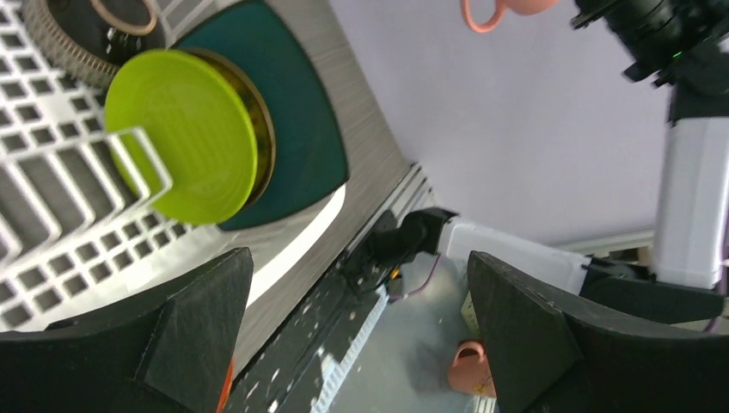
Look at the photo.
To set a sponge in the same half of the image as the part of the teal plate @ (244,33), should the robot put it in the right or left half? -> left
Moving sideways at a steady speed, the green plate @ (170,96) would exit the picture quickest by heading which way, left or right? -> left
